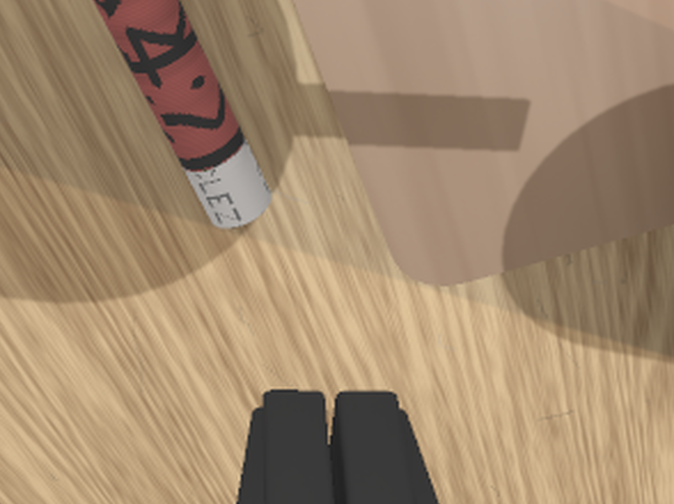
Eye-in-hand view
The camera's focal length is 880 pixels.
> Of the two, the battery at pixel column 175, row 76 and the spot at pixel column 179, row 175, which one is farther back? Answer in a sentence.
I'd go with the spot at pixel column 179, row 175.
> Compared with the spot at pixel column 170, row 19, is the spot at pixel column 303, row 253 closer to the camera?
No.
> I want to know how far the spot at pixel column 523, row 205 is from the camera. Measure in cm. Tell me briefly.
About 14.6 cm.
